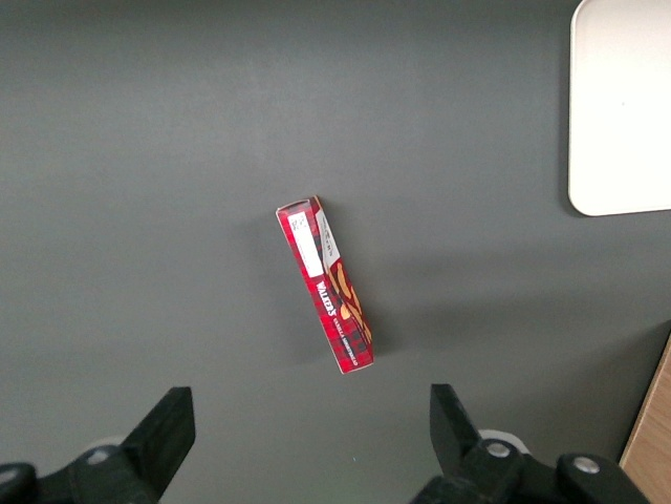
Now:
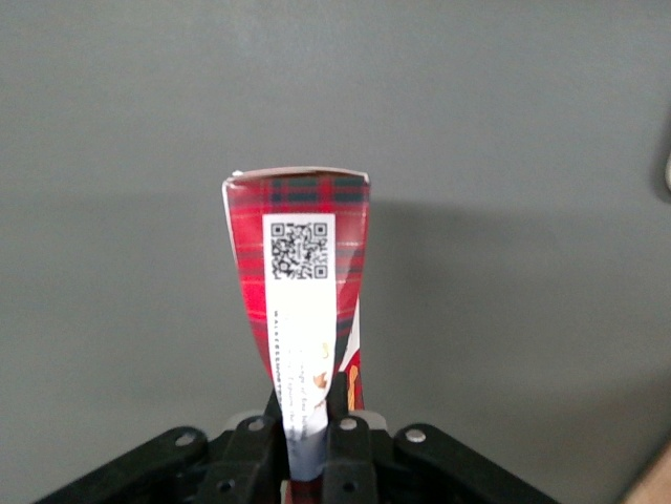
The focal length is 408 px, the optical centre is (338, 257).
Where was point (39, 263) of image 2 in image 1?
[142, 323]
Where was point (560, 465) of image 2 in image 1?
[555, 438]
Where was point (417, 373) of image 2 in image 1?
[420, 371]
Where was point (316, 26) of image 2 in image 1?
[305, 142]
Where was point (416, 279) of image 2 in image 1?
[404, 299]
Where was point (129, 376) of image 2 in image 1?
[207, 400]
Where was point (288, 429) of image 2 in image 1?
moved
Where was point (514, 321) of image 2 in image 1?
[485, 320]
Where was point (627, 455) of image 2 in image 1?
[610, 421]
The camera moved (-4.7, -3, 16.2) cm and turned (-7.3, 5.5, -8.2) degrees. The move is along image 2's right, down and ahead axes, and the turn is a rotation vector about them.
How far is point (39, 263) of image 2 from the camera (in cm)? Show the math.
Match in image 1: (142, 323)
Lens distortion: small
Corrected for the turn = (142, 323) rotated by (7.3, -5.5, 8.2) degrees = (89, 240)
Shift in x = 89 − 39 = 50 px
Pixels from centre = 89 − 338 = -249 px
Depth = (focal length × move right − pixels from centre × move ahead) ÷ shift = (408 × (-4.7) − (-249) × 16.2) ÷ 50 = (-1917.6 − (-4033.8)) ÷ 50 = 2116.2 ÷ 50 = 42.3 cm
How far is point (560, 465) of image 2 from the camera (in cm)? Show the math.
Match in image 1: (555, 438)
Lens distortion: small
Corrected for the turn = (555, 438) rotated by (7.3, -5.5, 8.2) degrees = (477, 396)
Shift in x = 477 − 560 = -83 px
Pixels from centre = 477 − 338 = 139 px
Depth = (focal length × move right − pixels from centre × move ahead) ÷ shift = (408 × (-4.7) − 139 × 16.2) ÷ (-83) = (-1917.6 − 2251.8) ÷ (-83) = -4169.4 ÷ (-83) = 50.2 cm
